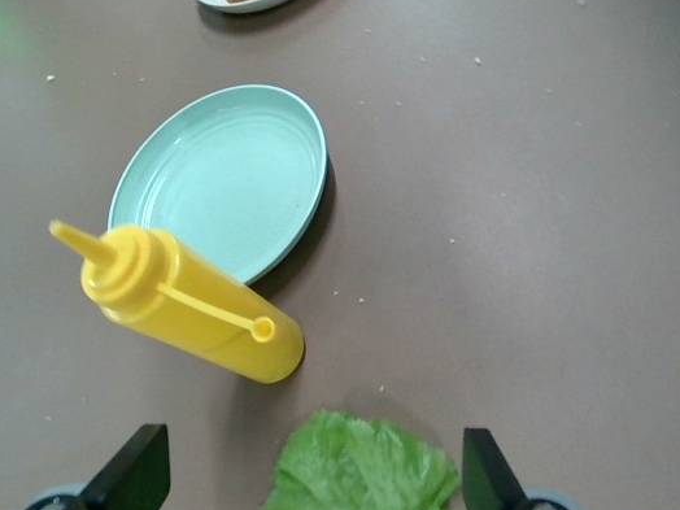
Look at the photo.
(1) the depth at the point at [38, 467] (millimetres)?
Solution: approx. 379 mm
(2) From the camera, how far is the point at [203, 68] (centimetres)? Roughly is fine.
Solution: approx. 51 cm
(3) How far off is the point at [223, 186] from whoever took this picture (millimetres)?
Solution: approx. 423 mm
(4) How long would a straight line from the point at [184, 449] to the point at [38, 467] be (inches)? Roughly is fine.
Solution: approx. 5 in
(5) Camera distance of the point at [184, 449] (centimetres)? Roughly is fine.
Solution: approx. 34 cm
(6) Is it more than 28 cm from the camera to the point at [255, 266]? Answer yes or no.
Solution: yes
